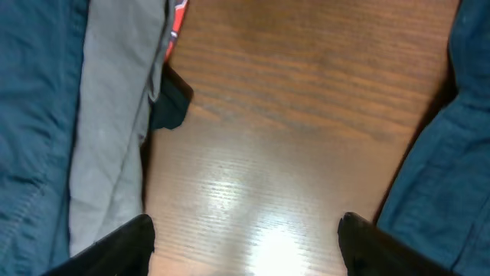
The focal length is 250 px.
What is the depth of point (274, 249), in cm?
29.4
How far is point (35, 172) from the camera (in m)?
0.233
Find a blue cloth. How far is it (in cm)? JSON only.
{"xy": [43, 24], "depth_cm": 21.2}
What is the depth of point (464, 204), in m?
0.255
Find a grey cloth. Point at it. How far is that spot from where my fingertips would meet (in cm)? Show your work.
Where the fingertips would meet: at (244, 226), depth ≈ 9.5 cm
Grey cloth: at (128, 27), depth ≈ 21.8 cm
Forward = object depth − fingertip depth = 21.8 − 9.5 = 12.3 cm
Right of the fingertips ≈ -10.4 cm
Down from the fingertips ≈ -13.2 cm
Straight-line distance = √(forward² + right² + down²) = √(12.3² + (-10.4)² + (-13.2)²) = 20.8 cm
